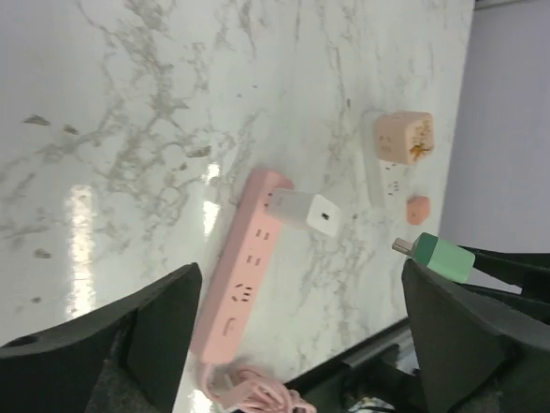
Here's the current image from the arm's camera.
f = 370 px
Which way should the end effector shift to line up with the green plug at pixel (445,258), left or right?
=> Right.
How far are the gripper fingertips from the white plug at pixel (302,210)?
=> 20.3 cm.
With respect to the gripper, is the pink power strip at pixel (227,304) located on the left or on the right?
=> Left.
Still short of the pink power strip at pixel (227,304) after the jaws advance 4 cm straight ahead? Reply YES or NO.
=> YES.
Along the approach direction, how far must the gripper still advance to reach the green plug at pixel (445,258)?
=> 7.7 cm.
